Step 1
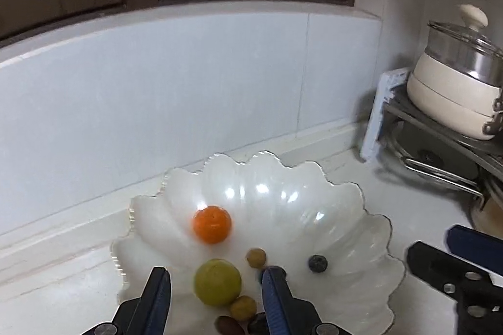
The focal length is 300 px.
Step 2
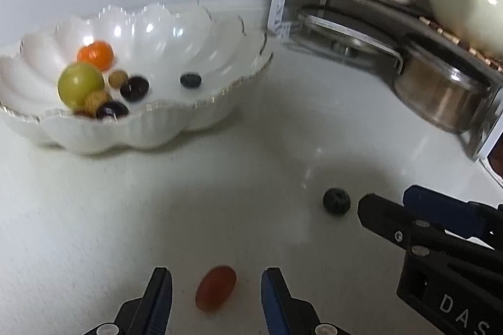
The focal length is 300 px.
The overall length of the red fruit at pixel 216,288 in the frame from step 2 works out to thirty millimetres.
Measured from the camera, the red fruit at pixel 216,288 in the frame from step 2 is one hundred sixty-two millimetres away.
